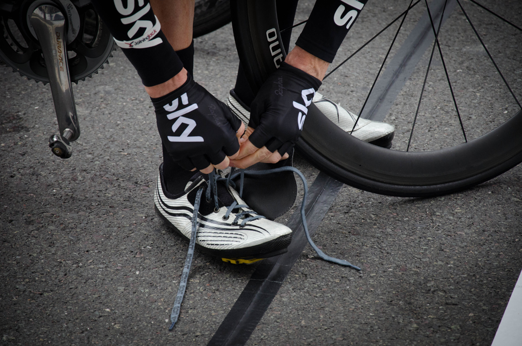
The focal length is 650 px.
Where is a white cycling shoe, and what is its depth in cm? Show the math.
Position in the image: (336, 115)
Endpoints: (226, 100), (394, 132)
Apparent span = sqrt((394 - 226)**2 + (132 - 100)**2) = 171 px
Real span ~ 29.3 cm
Distance = focal length * real span / apparent span = 650 * 29.3 / 171 = 111.4 cm
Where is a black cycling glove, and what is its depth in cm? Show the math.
Position in the image: (196, 127)
Endpoints: (168, 94), (223, 159)
Apparent span = sqrt((223 - 168)**2 + (159 - 94)**2) = 85 px
Real span ~ 10.7 cm
Distance = focal length * real span / apparent span = 650 * 10.7 / 85 = 81.8 cm
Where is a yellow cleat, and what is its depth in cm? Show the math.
Position in the image: (241, 260)
Endpoints: (221, 260), (264, 258)
Apparent span = sqrt((264 - 221)**2 + (260 - 258)**2) = 43 px
Real span ~ 6.0 cm
Distance = focal length * real span / apparent span = 650 * 6.0 / 43 = 90.7 cm
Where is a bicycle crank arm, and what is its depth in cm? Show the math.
Position in the image: (57, 74)
Endpoints: (46, 5), (69, 156)
Apparent span = sqrt((69 - 46)**2 + (156 - 5)**2) = 153 px
Real span ~ 22.2 cm
Distance = focal length * real span / apparent span = 650 * 22.2 / 153 = 94.3 cm
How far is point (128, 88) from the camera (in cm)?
132.4
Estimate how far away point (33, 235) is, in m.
0.967
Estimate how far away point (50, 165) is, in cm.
110.8
